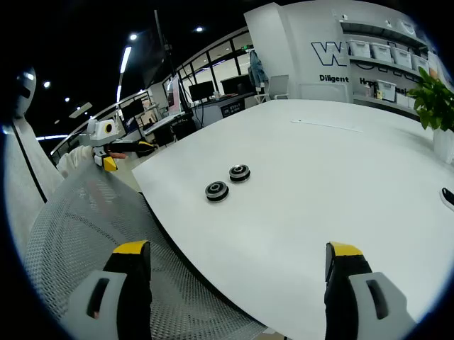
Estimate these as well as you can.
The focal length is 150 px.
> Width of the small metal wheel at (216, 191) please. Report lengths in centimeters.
4.2 centimeters
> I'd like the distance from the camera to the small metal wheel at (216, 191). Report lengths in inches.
10.5 inches
